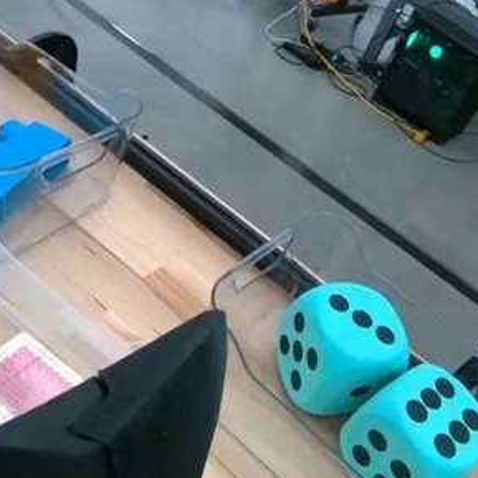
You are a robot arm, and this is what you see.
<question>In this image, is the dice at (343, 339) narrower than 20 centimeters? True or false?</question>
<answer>true</answer>
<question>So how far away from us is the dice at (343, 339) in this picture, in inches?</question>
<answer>The camera is 15.6 inches from the dice at (343, 339).</answer>
